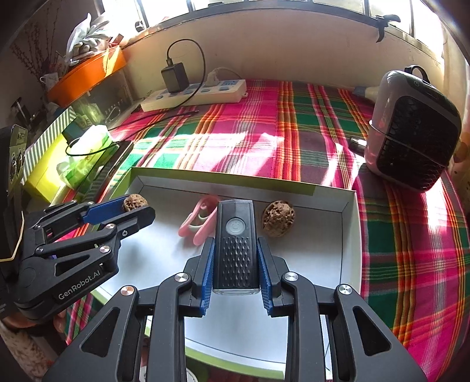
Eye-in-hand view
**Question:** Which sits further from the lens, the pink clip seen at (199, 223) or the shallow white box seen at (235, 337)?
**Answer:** The pink clip

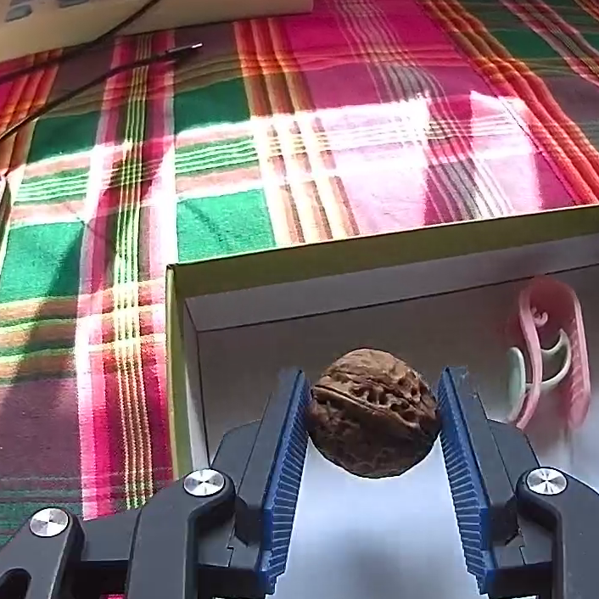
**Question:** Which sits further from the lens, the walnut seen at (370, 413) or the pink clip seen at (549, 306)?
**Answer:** The pink clip

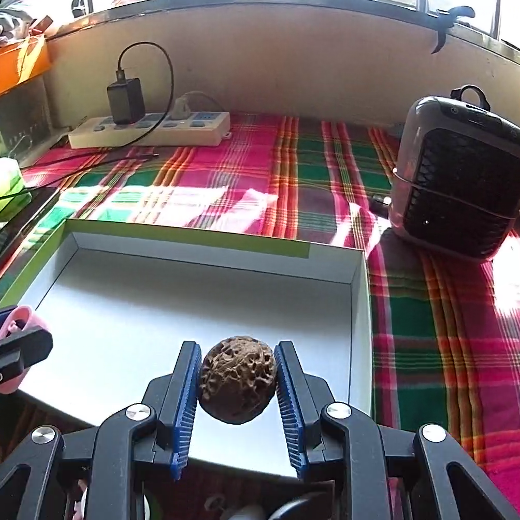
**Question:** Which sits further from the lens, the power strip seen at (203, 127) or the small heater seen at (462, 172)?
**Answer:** The power strip

